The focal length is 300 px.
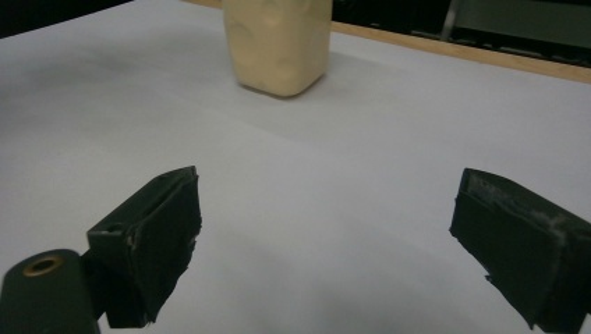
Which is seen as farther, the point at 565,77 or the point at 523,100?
the point at 565,77

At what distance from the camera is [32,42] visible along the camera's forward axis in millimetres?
430

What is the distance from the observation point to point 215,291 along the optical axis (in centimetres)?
16.0

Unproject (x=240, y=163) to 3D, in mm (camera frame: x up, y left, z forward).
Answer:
(2, 42, 232)

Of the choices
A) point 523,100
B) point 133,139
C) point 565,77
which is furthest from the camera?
point 565,77

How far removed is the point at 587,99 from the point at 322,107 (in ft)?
0.823

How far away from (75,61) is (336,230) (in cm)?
39.4

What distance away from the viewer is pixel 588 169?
21.9 cm

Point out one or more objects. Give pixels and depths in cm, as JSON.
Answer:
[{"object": "cream-coloured cup", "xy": [278, 43], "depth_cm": 25.5}]

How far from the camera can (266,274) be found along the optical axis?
166 millimetres

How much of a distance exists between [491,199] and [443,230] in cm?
11.8

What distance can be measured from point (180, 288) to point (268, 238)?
0.055 meters

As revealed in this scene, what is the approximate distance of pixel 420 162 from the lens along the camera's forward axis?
0.752 ft

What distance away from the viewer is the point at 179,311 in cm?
15.3

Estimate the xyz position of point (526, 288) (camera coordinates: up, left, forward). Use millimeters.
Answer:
(-28, -53, 68)

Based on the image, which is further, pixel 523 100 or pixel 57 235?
pixel 523 100

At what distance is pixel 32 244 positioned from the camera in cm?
18.4

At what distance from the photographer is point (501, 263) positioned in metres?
0.075
